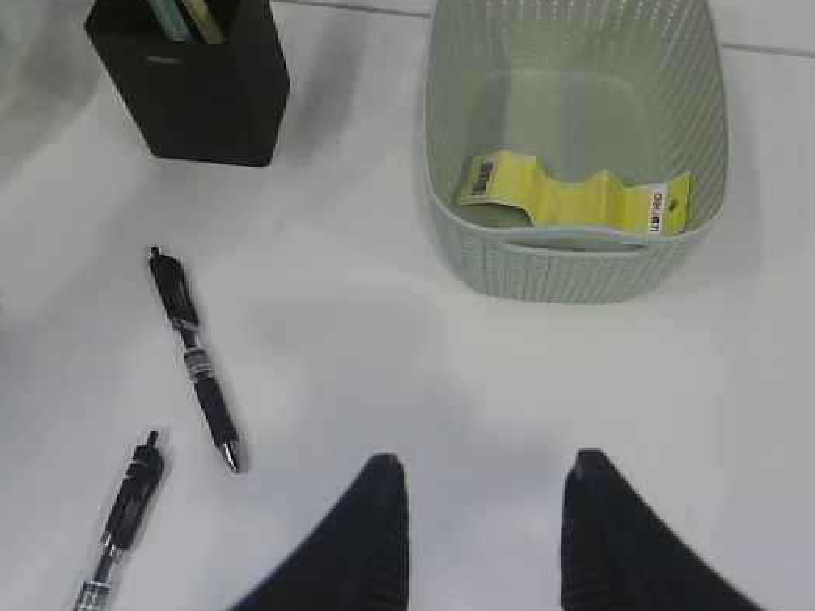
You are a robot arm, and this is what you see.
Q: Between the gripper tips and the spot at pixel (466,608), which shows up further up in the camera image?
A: the gripper tips
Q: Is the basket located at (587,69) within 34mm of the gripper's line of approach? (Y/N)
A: N
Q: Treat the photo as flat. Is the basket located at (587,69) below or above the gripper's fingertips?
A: above
